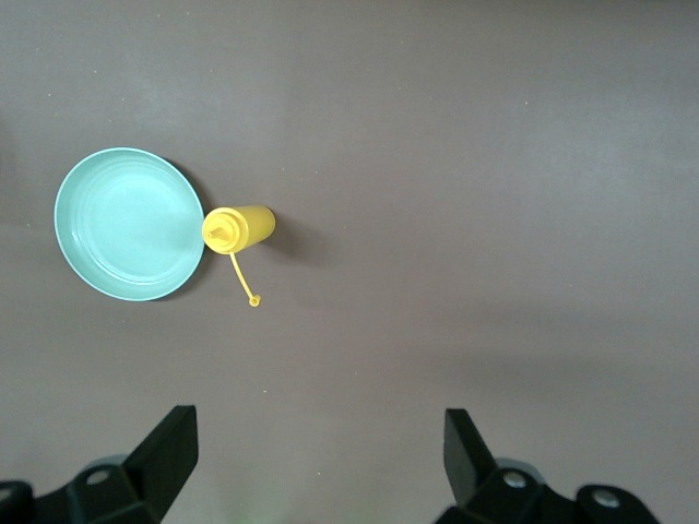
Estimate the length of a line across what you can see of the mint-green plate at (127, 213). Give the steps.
Real span ≈ 19.7 cm
Opposite edges: (129, 149), (129, 299)
Apparent span = 299 - 149 = 150 px
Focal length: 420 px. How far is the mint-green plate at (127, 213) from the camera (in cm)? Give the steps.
Depth = focal length * real span / apparent span = 420 * 19.7 / 150 = 55.2 cm
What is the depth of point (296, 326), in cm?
58.5
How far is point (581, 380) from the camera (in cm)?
58.8
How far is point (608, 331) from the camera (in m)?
0.574
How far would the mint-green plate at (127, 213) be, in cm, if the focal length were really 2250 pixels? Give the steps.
Depth = focal length * real span / apparent span = 2250 * 19.7 / 150 = 295.5 cm
